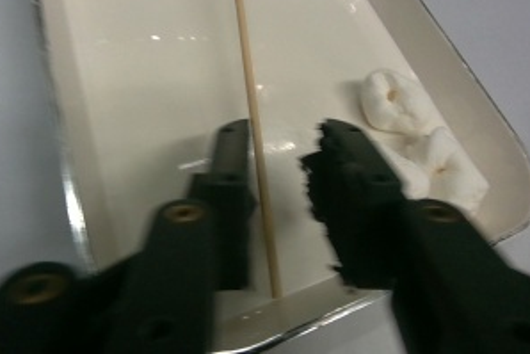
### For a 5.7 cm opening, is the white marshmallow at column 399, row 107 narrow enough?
Yes

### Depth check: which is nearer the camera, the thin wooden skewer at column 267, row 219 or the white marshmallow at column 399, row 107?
The thin wooden skewer

